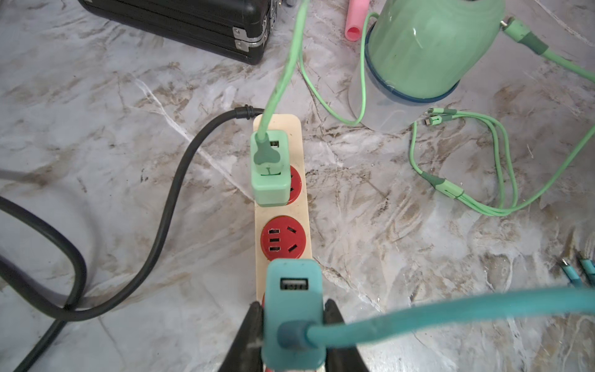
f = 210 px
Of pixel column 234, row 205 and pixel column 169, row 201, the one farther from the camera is pixel column 234, row 205.
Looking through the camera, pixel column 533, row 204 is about 23.7 cm away.
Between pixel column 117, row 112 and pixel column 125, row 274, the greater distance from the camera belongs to pixel column 117, row 112.
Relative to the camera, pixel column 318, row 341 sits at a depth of 6.7 cm.
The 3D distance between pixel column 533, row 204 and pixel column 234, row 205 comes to 33.1 cm.
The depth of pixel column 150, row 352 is 16.5 cm.
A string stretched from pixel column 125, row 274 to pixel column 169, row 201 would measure 7.4 cm.
